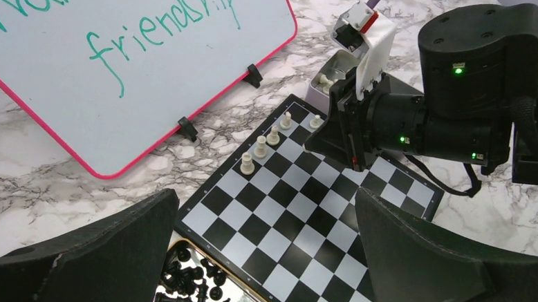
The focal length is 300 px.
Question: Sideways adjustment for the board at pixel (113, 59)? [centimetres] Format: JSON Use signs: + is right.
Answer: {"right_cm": -19.7}

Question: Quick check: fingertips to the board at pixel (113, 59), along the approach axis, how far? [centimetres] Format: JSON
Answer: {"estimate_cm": 24.8}

